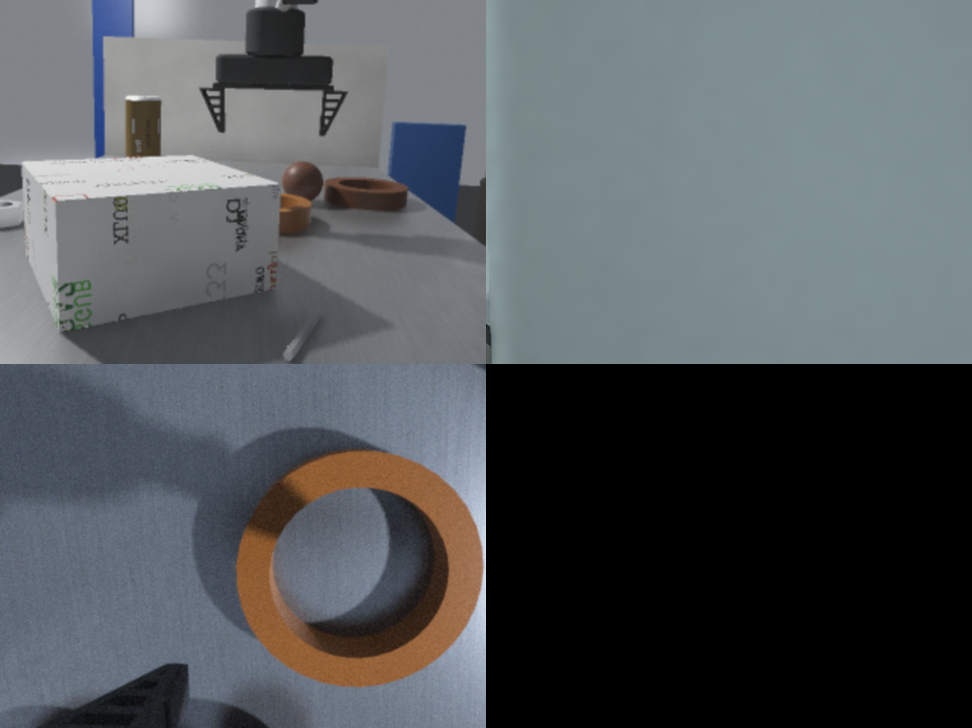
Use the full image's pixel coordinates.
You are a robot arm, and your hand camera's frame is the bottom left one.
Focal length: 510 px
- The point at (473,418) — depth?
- I'd say 21.6 centimeters.
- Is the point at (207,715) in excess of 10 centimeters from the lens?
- Yep
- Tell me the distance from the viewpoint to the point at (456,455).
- Depth: 22.0 centimeters.
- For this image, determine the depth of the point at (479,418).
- Approximately 21.5 centimeters.
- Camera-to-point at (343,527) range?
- The camera is 23.2 centimeters from the point at (343,527).
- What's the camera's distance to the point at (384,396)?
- Maybe 21.8 centimeters.
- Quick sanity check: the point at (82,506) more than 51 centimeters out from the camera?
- Nope
